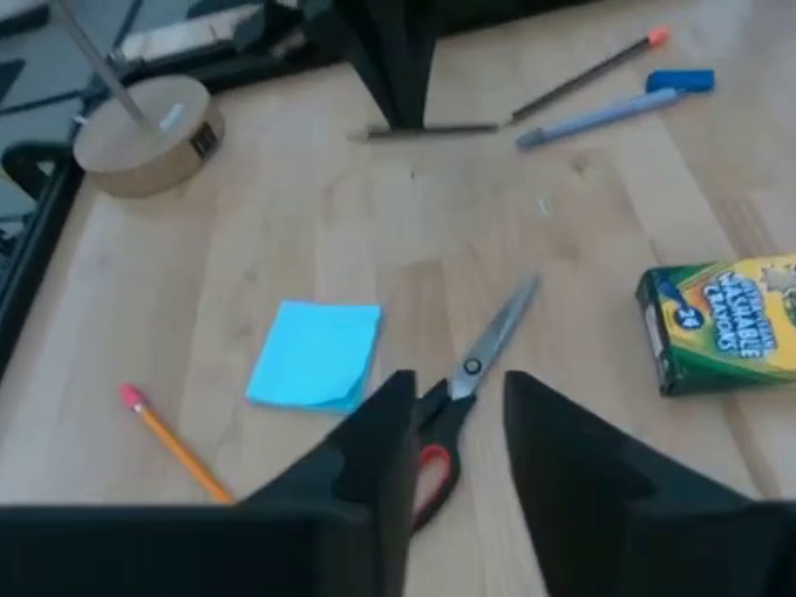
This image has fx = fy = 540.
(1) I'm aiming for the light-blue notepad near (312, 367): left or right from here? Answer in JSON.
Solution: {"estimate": "left"}
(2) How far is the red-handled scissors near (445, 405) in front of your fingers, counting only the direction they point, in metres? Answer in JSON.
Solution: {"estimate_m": 0.181}
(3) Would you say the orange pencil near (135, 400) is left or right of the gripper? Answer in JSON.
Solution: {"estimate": "left"}
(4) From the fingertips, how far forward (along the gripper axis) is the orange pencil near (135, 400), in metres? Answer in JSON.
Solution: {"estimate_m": 0.221}
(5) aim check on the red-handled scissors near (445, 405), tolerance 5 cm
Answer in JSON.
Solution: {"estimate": false}
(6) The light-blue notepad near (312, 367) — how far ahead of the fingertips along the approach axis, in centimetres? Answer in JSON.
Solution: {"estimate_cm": 21.7}
